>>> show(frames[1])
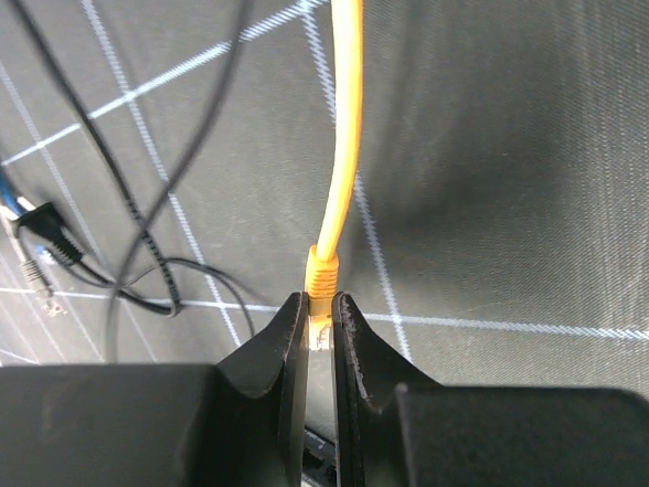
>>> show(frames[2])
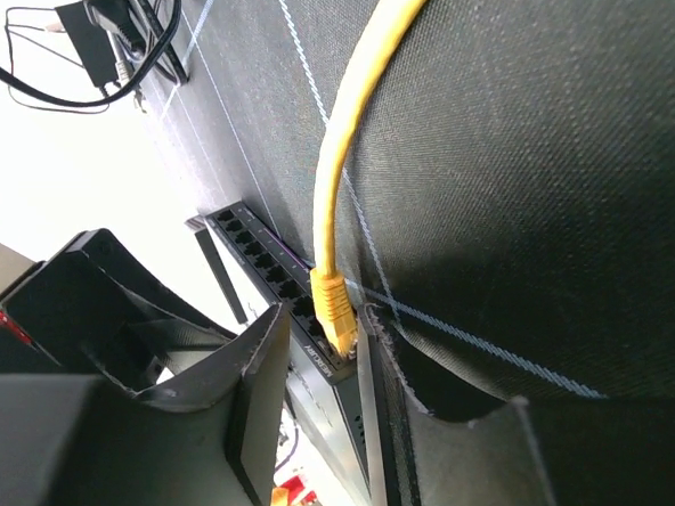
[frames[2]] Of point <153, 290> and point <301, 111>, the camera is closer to point <301, 111>.
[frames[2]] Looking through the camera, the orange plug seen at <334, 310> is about 14.8 centimetres away.
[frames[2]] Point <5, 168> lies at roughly 72.0 centimetres from the camera.
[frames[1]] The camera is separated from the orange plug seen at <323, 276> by 13.3 centimetres.
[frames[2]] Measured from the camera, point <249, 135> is 19.2 centimetres away.
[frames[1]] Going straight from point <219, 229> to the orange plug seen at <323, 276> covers 8.1 centimetres.
